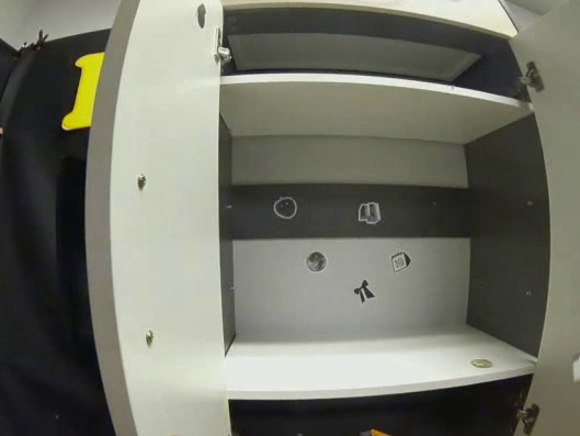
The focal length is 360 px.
The 3D distance between the point at (x=539, y=170) and the point at (x=525, y=155) comes to five centimetres.
Relative to the camera, the point at (x=300, y=358) sits at a depth of fifty centimetres.
The range from the camera to the point at (x=381, y=178) is seventy-one centimetres.
The distance from the camera to the point at (x=531, y=129) minus the distance to the point at (x=174, y=70) comes out to twenty-one centimetres.
The range from the camera to the point at (x=525, y=155) is forty-eight centimetres.
Measured in 3D, the distance from the point at (x=281, y=357) to the point at (x=174, y=70) is forty-six centimetres.
Looking through the camera, the point at (x=539, y=170) is about forty-four centimetres away.
The distance between the lens and the point at (x=281, y=357) is fifty centimetres.
